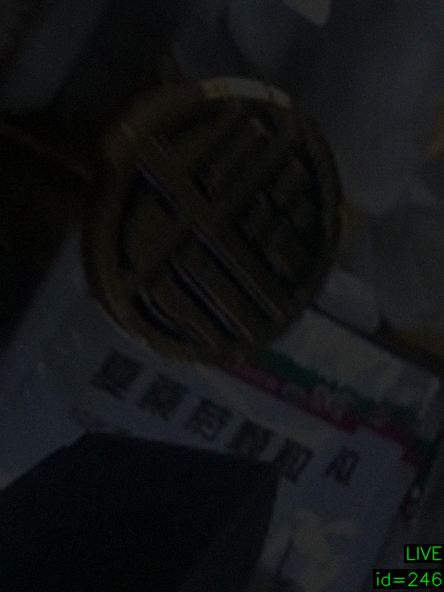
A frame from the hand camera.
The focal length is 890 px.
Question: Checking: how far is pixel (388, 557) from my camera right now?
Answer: approximately 207 millimetres

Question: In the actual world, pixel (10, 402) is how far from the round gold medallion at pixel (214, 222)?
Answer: approximately 65 millimetres

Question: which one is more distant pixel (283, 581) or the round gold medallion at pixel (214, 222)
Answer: pixel (283, 581)

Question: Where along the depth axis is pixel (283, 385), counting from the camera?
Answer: approximately 162 millimetres

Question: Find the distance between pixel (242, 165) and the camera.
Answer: approximately 101 millimetres

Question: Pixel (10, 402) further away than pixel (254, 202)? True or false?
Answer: true

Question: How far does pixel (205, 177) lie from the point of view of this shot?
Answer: approximately 99 millimetres

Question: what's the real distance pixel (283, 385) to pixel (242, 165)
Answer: approximately 68 millimetres

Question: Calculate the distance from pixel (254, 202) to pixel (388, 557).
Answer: approximately 127 millimetres

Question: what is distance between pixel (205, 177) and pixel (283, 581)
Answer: approximately 117 millimetres

